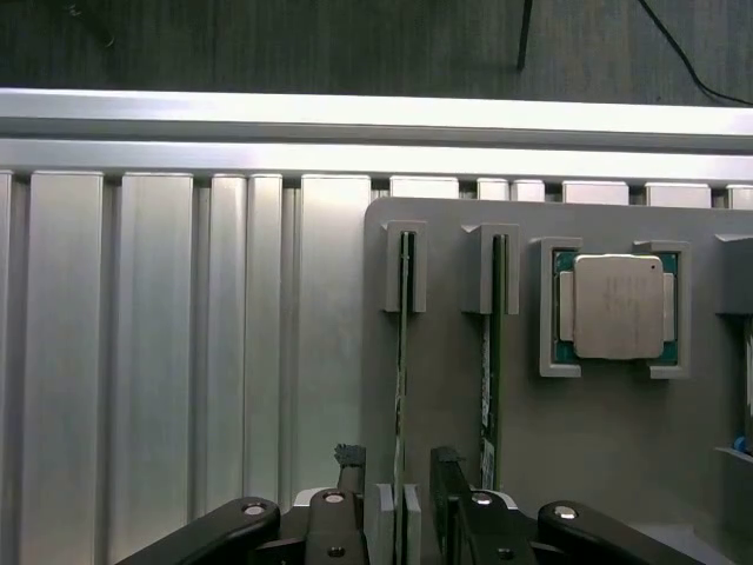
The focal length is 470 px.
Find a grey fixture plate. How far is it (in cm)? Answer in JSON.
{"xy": [615, 440], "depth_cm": 20.1}
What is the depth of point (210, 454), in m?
0.204
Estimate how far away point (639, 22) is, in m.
1.107
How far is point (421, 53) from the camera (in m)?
1.071
